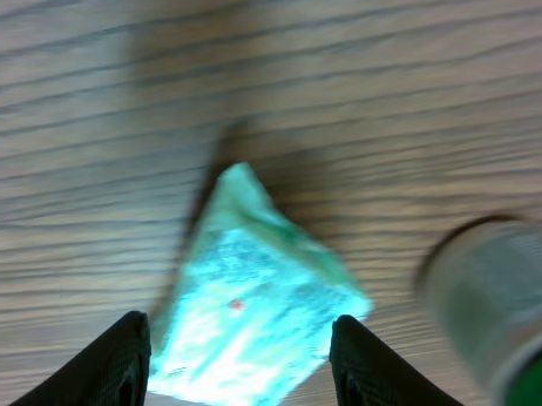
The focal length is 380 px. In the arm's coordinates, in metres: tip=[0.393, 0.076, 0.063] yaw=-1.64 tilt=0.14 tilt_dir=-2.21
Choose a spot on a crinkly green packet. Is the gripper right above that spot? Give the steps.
Crinkly green packet: at (266, 288)
Where the gripper would land: (231, 252)
Error right in the picture ~ 0.012 m
Error up in the picture ~ -0.014 m
Picture right, in the arm's axes = (cos(yaw), sin(yaw)) = (cos(-1.64), sin(-1.64)) = (-0.069, -0.998)
Picture up, in the arm's axes = (-sin(yaw), cos(yaw)) = (0.998, -0.069)
Move = error right * picture right + error up * picture up = 0.012 * (-0.069, -0.998) + (-0.014) * (0.998, -0.069) = (-0.015, -0.011) m
Goal = tip + move = (0.393, 0.076) + (-0.015, -0.011) = (0.378, 0.065) m
Length of the move = sqrt((-0.015)**2 + (-0.011)**2) = 0.019 m
Lined up (within 0.02 m)? 0.019 < 0.02, so yes
